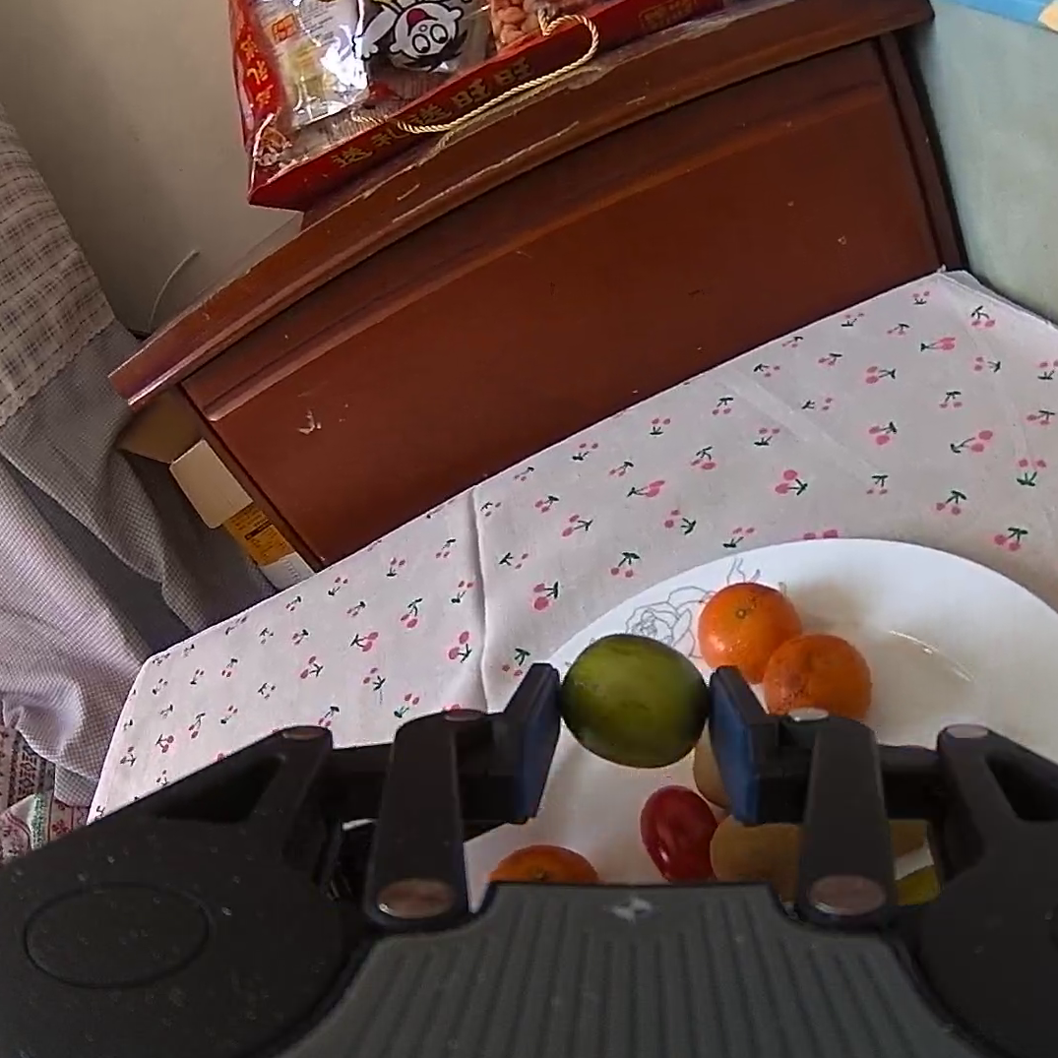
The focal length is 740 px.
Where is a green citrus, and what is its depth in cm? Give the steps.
Pixel: (633, 713)
Edges: (615, 763), (652, 639)
Size in pixels = √((652 - 615)² + (763 - 639)²) = 129 px
Real size ≈ 2.4 cm
Distance from the camera = focal length · real size / size in pixels = 740 · 2.4 / 129 = 13.8 cm
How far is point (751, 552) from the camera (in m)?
0.26
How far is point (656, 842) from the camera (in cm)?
18.4
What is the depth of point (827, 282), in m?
0.38
